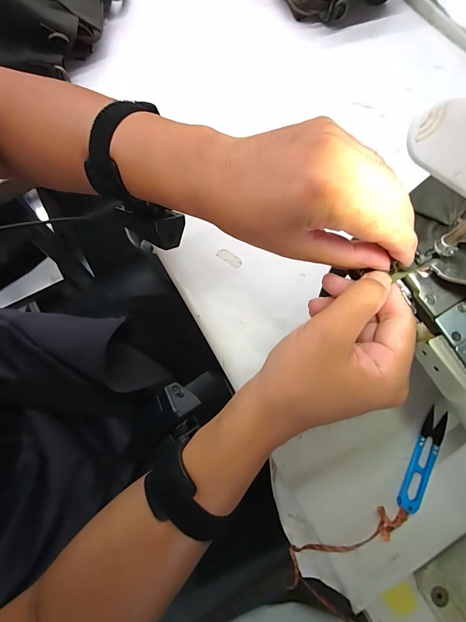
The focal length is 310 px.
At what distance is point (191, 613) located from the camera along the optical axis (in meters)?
0.810

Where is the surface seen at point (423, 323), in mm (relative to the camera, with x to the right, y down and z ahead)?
(132, 9, 213)

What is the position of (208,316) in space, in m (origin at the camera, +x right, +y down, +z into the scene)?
(-0.027, 0.006, 0.338)

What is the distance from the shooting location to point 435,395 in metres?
0.320

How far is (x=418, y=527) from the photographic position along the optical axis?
27.9 centimetres

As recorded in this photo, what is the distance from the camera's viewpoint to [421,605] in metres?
0.283

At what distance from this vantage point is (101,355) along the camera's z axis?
1.275ft

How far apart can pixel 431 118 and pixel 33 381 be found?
434 millimetres

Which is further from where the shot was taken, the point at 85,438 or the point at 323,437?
the point at 85,438

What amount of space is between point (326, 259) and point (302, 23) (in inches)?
20.61

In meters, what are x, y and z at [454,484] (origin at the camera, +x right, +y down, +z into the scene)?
(0.211, 0.164, 0.292)

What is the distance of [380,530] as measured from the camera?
0.273 m

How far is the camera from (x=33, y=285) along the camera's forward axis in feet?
2.131

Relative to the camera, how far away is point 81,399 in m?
0.388

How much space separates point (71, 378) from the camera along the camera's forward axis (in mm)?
392

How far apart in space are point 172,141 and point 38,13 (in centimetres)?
37.5

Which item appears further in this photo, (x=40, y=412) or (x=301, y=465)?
(x=40, y=412)

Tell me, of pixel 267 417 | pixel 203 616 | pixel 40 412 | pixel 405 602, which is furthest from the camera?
pixel 203 616

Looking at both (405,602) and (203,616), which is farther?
(203,616)

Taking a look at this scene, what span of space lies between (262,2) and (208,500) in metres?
0.707

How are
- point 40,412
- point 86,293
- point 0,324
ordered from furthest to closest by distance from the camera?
point 86,293 → point 0,324 → point 40,412

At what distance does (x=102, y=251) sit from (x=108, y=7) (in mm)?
693

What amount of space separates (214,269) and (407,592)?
1.207 feet
